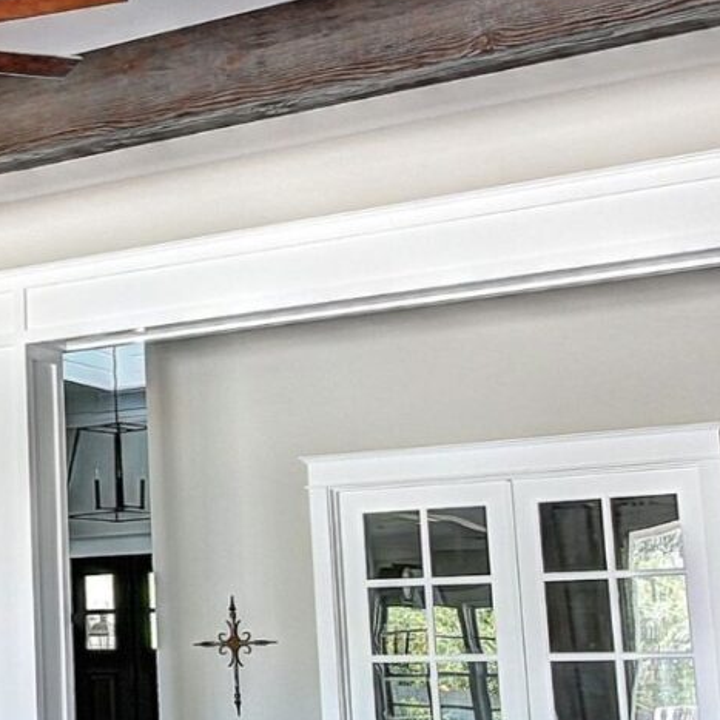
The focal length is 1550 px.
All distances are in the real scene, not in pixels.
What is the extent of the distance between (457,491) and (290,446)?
710mm

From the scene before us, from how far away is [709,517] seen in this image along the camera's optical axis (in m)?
5.33

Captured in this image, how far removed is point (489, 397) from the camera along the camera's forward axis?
5.73 metres

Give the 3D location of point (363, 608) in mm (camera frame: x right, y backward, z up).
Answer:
(9, -5944, -945)

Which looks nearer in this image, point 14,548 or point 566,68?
point 566,68

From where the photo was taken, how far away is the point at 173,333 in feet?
18.4

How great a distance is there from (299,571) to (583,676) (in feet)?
3.81

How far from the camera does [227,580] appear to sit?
6171 millimetres

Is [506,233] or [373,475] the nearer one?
[506,233]

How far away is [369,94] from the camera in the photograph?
13.6ft

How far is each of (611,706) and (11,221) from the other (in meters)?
2.85

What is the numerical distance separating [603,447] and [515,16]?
2031 mm

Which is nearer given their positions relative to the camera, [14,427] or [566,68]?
[566,68]

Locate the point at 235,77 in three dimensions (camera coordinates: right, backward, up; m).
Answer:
(-0.34, -4.24, 0.78)

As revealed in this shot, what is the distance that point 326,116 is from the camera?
5.02 metres

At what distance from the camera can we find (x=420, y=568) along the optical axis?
586cm

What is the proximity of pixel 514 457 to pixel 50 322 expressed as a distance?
1.78 meters

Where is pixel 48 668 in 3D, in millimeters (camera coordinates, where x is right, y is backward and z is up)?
(-1143, -5646, -1133)

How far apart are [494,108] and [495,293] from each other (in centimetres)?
62

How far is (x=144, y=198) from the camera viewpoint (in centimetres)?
565

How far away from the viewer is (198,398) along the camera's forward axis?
20.6 ft
